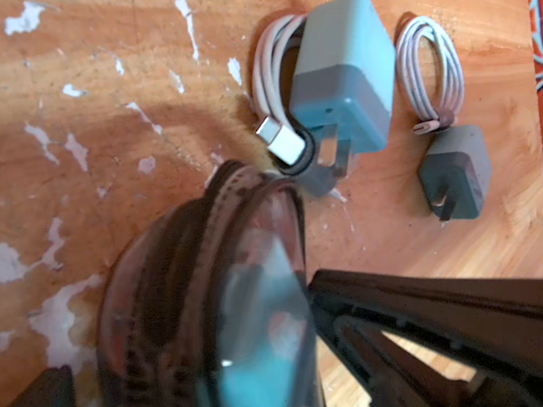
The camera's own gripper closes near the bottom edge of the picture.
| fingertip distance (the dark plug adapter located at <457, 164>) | 7.5 inches. |
